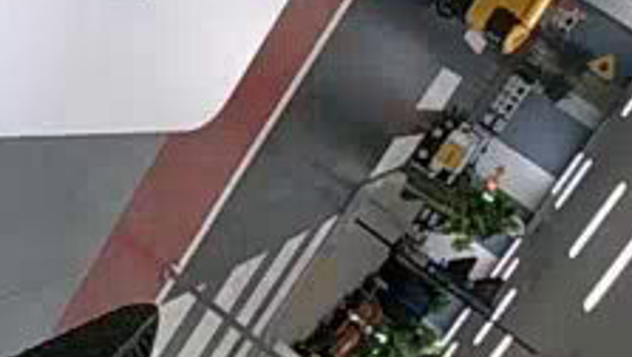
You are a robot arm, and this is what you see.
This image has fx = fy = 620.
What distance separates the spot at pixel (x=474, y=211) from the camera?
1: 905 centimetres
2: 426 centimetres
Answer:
1: 905 centimetres
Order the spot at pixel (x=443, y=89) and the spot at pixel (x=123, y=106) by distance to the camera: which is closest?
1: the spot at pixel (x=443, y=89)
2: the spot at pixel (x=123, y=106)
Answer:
2: the spot at pixel (x=123, y=106)
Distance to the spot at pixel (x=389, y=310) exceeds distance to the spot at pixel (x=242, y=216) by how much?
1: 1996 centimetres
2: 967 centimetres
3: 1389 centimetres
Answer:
2: 967 centimetres
